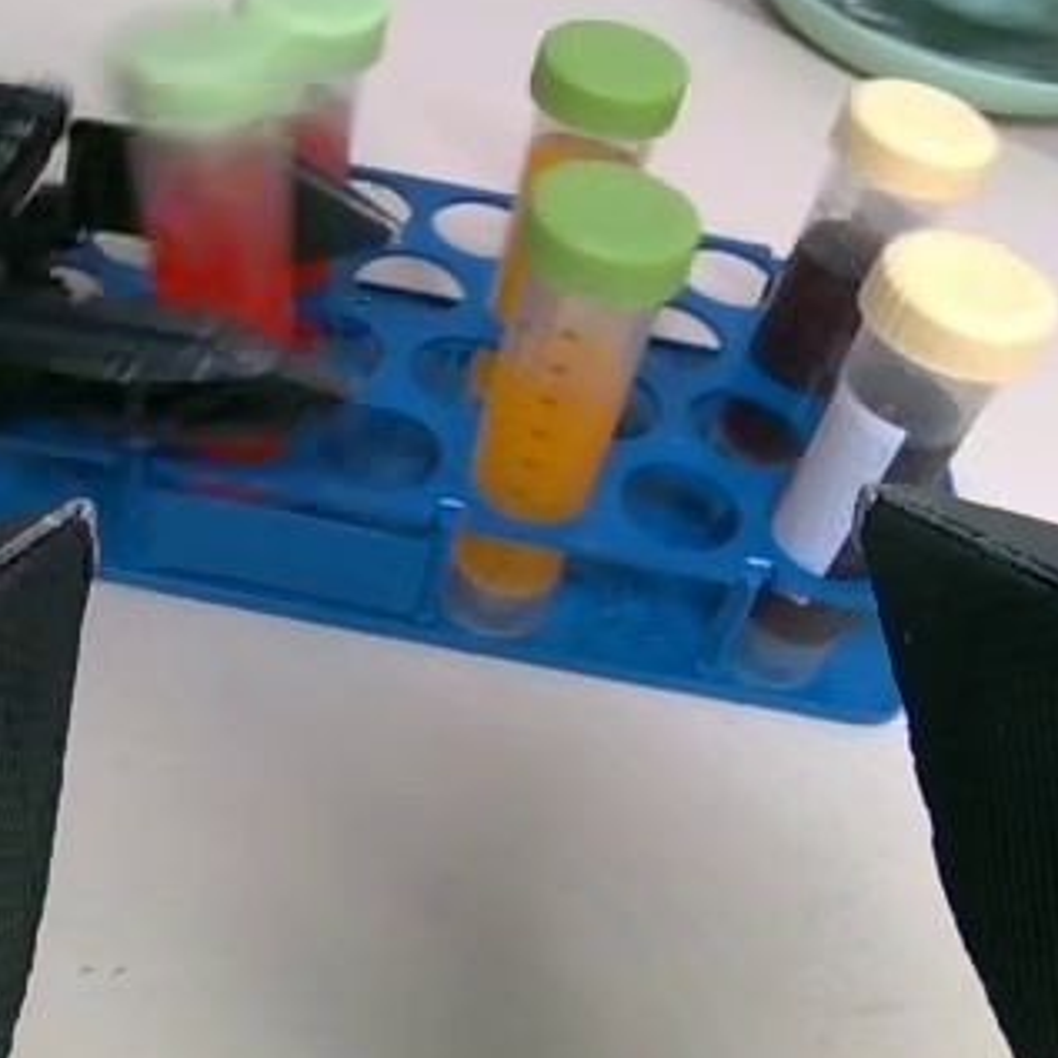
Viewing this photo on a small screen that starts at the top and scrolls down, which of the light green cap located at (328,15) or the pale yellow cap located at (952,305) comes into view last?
the pale yellow cap

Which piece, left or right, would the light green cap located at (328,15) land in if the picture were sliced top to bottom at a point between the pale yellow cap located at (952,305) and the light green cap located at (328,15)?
left

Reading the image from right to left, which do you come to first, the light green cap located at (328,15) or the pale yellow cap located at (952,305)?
the pale yellow cap

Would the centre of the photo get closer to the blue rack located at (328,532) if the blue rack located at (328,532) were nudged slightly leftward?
no

